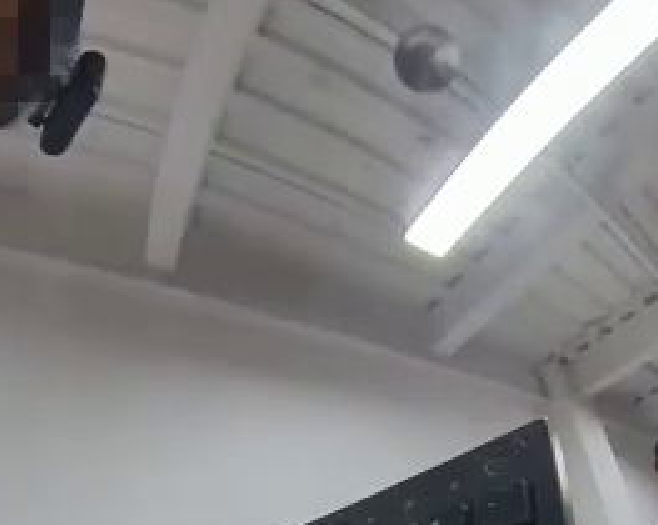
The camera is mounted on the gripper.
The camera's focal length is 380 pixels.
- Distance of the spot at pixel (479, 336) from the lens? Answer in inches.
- 112.0 inches
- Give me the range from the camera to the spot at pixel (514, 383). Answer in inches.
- 105.9 inches
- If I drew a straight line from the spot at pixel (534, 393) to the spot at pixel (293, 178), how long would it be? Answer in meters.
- 2.485 meters
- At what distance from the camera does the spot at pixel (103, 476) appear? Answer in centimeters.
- 124.5 centimeters
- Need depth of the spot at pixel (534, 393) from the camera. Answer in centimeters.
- 273.6 centimeters
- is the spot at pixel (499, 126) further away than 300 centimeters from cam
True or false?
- false
